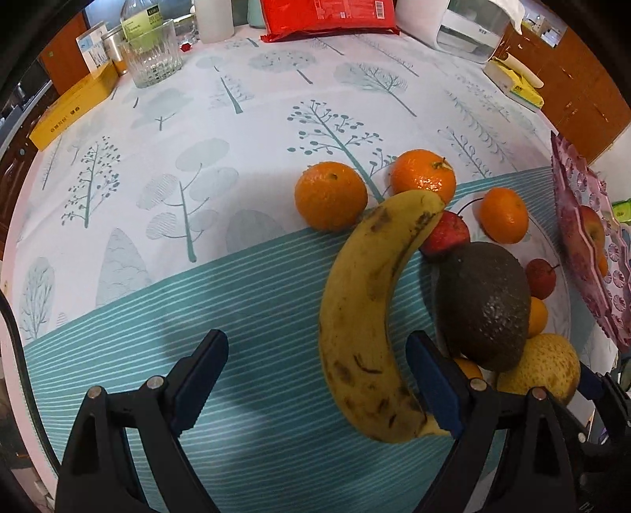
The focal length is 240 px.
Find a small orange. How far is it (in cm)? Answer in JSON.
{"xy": [329, 193], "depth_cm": 11.9}
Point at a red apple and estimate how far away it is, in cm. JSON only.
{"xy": [450, 234], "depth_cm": 12.5}
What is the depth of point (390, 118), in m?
0.189
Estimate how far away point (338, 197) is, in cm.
11.9
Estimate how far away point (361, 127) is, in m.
0.181
